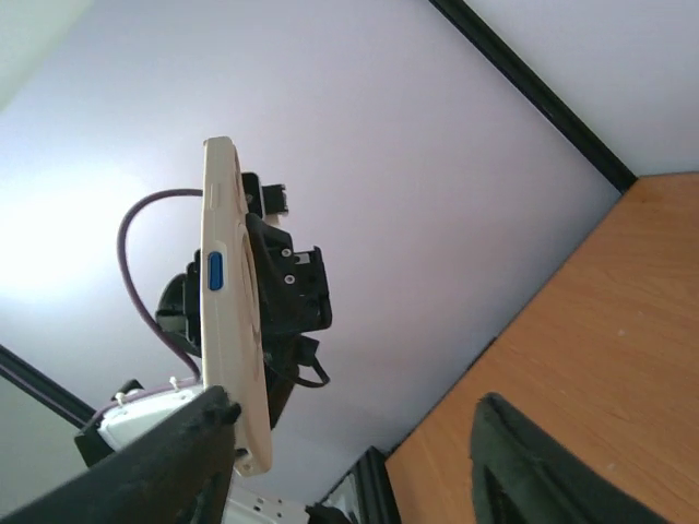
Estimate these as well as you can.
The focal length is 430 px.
Let me check the distance from the spot at pixel (299,221) to the spot at pixel (590,454). Answer in millimetres. Digits only.
Answer:
567
Camera distance of the spot at pixel (418,444) in millimetres? Digits only.
Answer:
742
How far away from the viewer does the spot at pixel (299,221) sit in millimetres? Digits only.
Answer:
799
